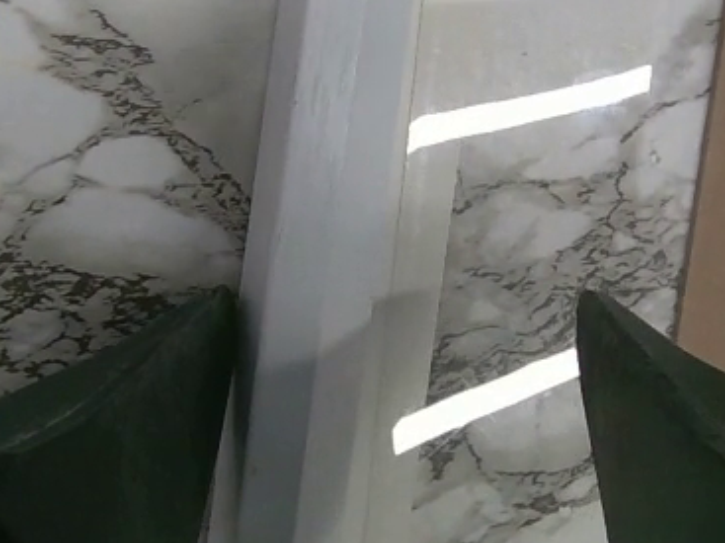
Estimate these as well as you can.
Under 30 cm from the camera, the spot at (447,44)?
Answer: yes
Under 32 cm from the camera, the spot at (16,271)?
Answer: yes
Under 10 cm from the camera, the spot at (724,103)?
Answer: no
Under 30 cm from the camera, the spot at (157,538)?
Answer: yes
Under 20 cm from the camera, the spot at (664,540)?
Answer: yes
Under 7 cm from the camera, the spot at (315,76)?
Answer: no
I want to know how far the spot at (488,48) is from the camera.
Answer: 16.9 cm
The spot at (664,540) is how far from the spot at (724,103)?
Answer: 13.8 cm
